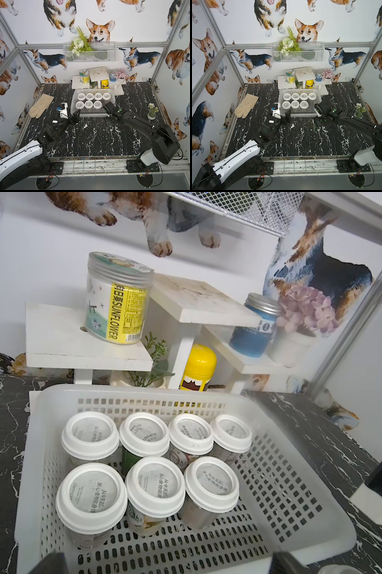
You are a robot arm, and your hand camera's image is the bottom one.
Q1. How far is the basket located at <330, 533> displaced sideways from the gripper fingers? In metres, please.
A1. It's 0.187 m right.

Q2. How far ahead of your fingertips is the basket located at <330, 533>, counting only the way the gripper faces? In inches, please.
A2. About 6.0 in, forward only.

